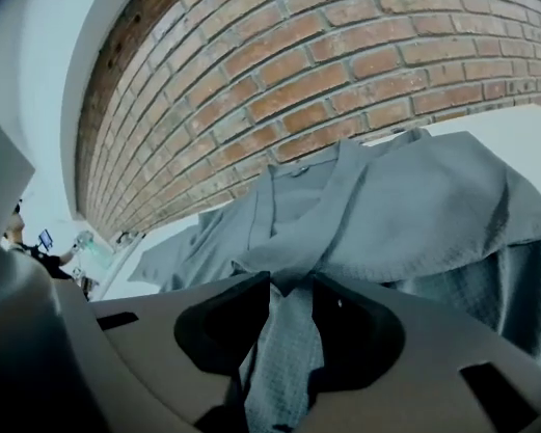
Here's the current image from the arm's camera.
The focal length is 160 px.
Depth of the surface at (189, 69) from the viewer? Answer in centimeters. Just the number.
27.2

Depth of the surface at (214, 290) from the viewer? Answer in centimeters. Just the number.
7.5

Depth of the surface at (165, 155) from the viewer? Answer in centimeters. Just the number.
46.8

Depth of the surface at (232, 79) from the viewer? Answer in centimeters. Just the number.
27.9

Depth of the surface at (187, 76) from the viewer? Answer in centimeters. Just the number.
28.6

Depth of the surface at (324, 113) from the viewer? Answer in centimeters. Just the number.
28.8

